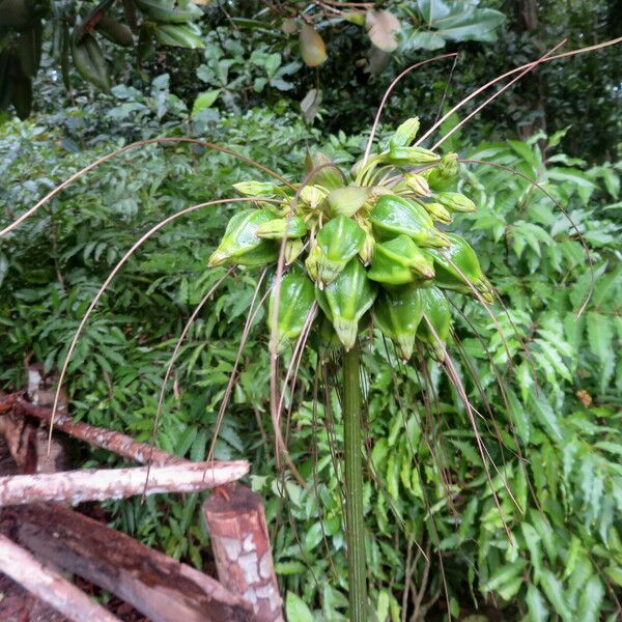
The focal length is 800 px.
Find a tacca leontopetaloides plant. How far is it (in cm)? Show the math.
Pixel: (359, 275)
Opposite edges: (350, 615), (400, 125)
Size in the image = √((400 − 350)² + (615 − 125)²) = 493 px
True size ≈ 37.1 cm
Distance = focal length × true size ÷ size in the image = 800 × 37.1 ÷ 493 = 60.2 cm
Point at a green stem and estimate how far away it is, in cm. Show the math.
Pixel: (354, 484)
Opposite edges: (351, 349), (358, 621)
Size in the image = √((358 − 351)² + (621 − 349)²) = 272 px
True size ≈ 21.5 cm
Distance = focal length × true size ÷ size in the image = 800 × 21.5 ÷ 272 = 63.2 cm
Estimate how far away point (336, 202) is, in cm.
60.0
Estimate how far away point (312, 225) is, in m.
0.613
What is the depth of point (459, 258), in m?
0.625
